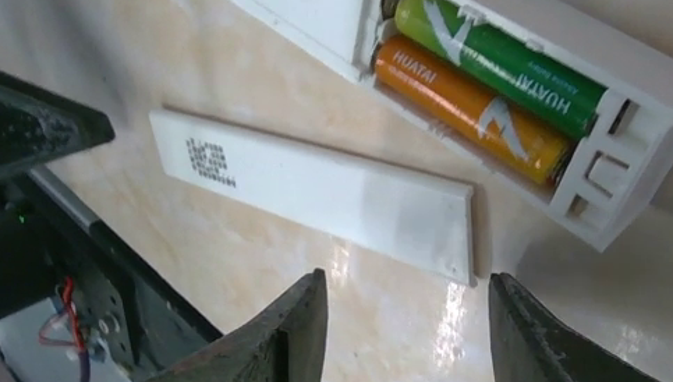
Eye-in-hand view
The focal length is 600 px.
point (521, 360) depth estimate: 9.8 cm.
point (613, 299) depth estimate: 12.6 cm.
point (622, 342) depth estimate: 12.9 cm.
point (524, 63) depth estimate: 9.7 cm.
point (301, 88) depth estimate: 18.1 cm.
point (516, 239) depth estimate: 14.1 cm.
